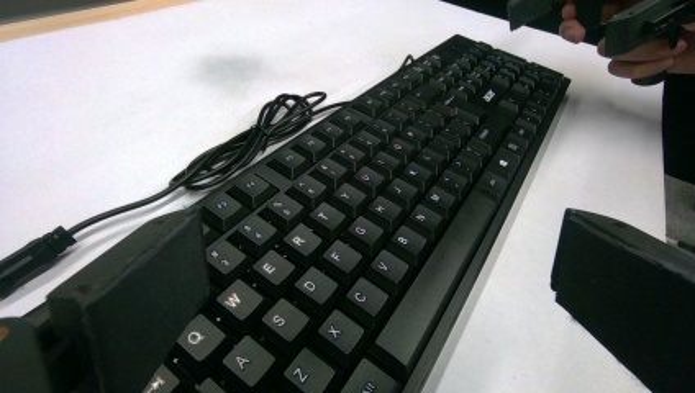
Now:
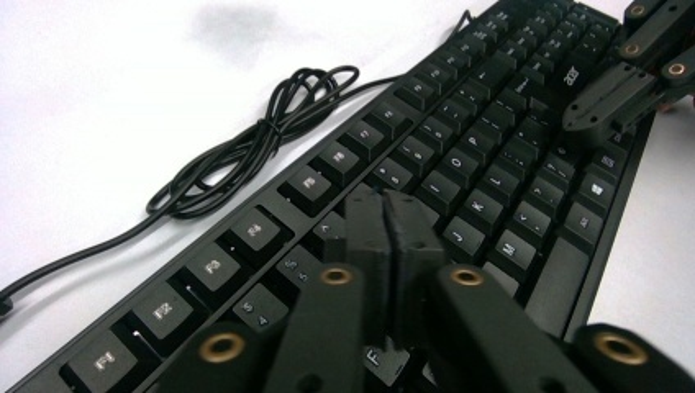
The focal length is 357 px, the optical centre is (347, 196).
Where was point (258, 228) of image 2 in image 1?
[253, 183]
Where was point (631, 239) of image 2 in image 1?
[536, 201]
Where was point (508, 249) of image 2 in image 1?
[435, 197]
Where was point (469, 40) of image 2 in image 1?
[410, 72]
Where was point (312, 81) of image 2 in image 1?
[290, 103]
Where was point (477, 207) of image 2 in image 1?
[413, 172]
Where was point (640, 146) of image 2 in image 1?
[539, 138]
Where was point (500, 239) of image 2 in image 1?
[429, 192]
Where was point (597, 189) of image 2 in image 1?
[503, 163]
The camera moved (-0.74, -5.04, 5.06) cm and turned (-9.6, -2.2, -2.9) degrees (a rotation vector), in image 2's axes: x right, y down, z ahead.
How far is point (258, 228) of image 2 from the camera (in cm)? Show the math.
In image 1: (253, 183)
Lens distortion: small
With the camera's turn undone = (253, 183) rotated by (9.6, 2.2, 2.9) degrees = (268, 118)
Disparity in y = 118 - 228 = -110 px
Pixels from centre = 118 - 196 = -78 px
Depth = (focal length × move down - pixels from centre × move ahead) / disparity = (357 × (-5.04) - (-78) × 5.06) / (-110) = (-1799.28 - (-394.68)) / (-110) = -1404.6 / (-110) = 12.8 cm
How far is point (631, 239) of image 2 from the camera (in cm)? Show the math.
In image 1: (536, 201)
Lens distortion: small
With the camera's turn undone = (536, 201) rotated by (9.6, 2.2, 2.9) degrees = (557, 151)
Disparity in y = 151 - 239 = -88 px
Pixels from centre = 151 - 196 = -45 px
Depth = (focal length × move down - pixels from centre × move ahead) / disparity = (357 × (-5.04) - (-45) × 5.06) / (-88) = (-1799.28 - (-227.7)) / (-88) = -1571.58 / (-88) = 17.9 cm
